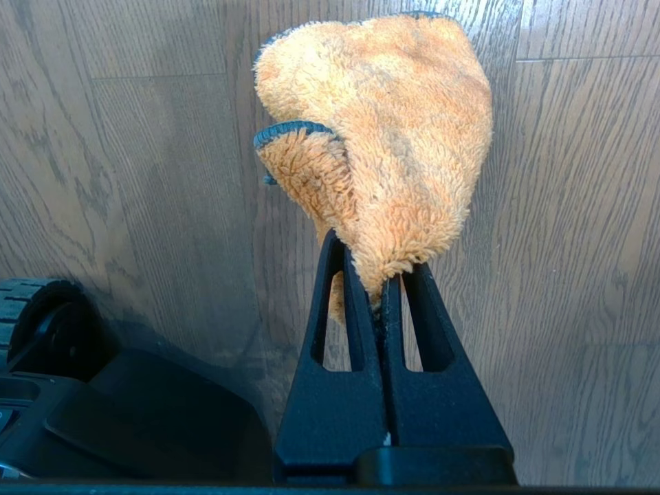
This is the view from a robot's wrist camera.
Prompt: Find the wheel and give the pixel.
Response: (5,320)

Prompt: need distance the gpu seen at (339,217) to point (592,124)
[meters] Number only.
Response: Not visible

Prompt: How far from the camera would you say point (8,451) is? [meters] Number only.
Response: 0.294

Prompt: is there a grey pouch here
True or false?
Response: False

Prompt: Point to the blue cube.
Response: Not in frame

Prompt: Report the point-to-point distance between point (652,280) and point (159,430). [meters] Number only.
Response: 0.531

